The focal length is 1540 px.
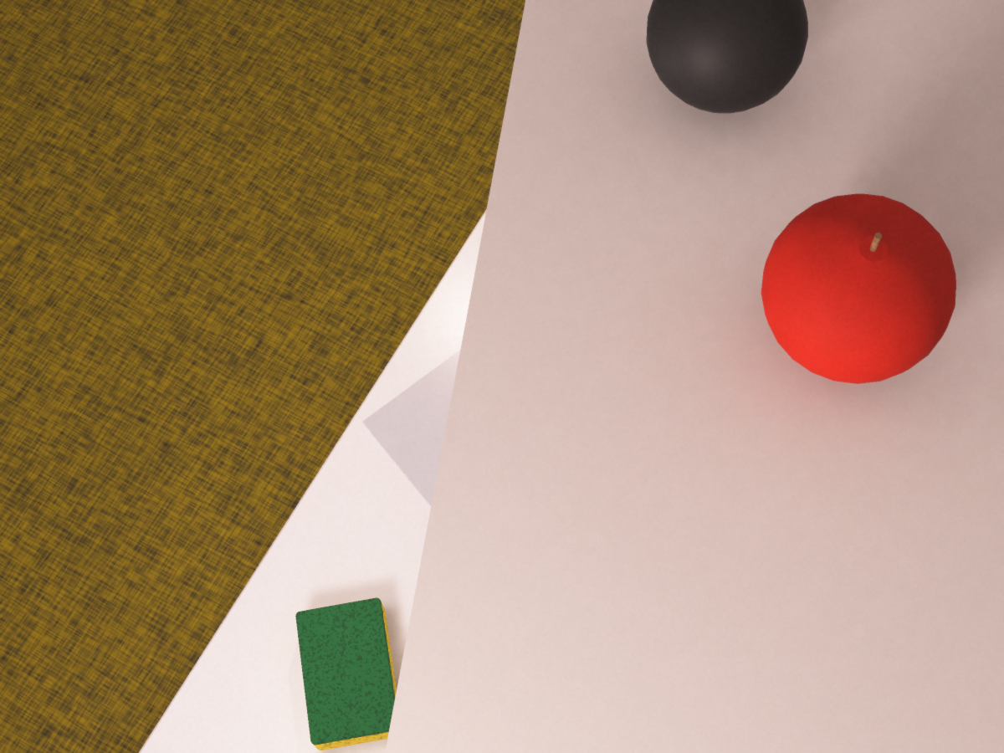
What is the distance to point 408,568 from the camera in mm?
1313

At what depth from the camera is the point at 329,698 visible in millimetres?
1239

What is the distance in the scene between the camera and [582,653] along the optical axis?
0.579 metres

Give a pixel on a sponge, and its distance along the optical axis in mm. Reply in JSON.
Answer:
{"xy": [346, 673], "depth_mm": 1246}

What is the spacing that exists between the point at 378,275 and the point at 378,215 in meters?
0.093

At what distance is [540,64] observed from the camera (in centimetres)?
68.0

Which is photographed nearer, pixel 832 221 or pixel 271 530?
pixel 832 221

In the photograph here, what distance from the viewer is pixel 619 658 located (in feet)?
1.897

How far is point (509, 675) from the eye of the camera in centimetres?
57.8

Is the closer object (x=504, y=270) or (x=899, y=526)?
(x=899, y=526)

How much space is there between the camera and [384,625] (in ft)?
4.140

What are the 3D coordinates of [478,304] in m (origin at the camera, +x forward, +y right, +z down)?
(0.637, -0.010, -0.030)

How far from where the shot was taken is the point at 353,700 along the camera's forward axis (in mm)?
1237

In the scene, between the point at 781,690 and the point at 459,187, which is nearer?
the point at 781,690

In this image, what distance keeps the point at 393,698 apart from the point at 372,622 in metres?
0.064

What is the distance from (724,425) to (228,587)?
1.434 m

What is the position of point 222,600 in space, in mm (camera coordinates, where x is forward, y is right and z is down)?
(1950, -353, 283)

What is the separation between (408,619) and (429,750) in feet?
2.405
